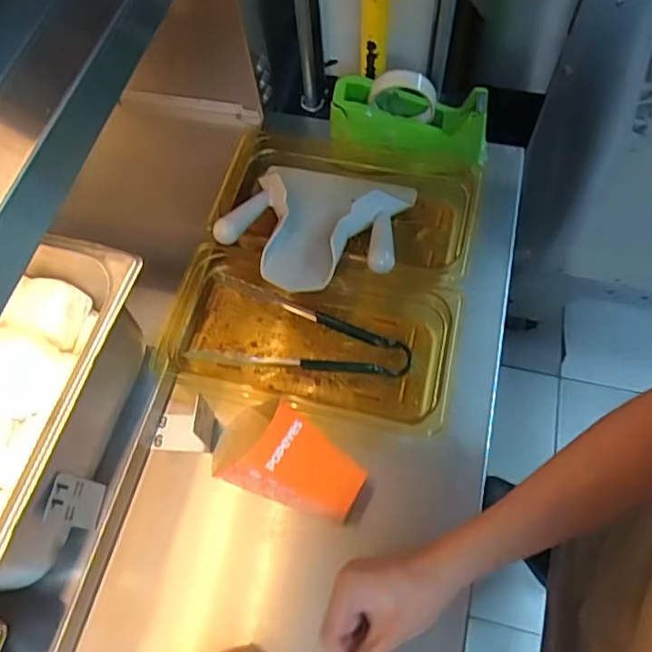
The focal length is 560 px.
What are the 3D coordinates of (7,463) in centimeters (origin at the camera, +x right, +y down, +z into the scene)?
(-28.8, 12.3, 51.7)

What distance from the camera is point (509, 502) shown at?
1.485 ft

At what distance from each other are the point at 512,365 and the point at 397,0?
1.003 m

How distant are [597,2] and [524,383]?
101.8 centimetres

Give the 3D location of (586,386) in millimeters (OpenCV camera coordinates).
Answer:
(685, 156, 1505)

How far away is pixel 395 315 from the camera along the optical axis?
659 mm

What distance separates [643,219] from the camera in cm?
107.0

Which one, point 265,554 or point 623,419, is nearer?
point 623,419

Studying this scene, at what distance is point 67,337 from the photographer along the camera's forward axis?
56.8 centimetres

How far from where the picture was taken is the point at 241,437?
62.1 centimetres

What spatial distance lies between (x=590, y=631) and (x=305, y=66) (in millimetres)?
722

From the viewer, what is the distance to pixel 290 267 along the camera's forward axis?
60.8 cm

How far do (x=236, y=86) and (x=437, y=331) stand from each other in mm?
436

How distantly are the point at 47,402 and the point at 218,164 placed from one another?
514 millimetres

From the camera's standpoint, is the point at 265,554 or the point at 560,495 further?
the point at 265,554

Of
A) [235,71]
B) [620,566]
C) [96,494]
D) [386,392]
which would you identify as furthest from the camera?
[235,71]

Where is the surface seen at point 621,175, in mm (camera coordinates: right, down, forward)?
(529, -271, 996)

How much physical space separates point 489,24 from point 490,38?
0.030 metres

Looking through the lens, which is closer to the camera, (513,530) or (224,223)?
(513,530)

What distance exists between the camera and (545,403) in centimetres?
152.9

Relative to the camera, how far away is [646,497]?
0.419 meters

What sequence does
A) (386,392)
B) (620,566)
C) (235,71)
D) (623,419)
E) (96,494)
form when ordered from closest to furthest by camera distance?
(623,419), (620,566), (96,494), (386,392), (235,71)

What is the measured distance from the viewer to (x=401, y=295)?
2.129 ft
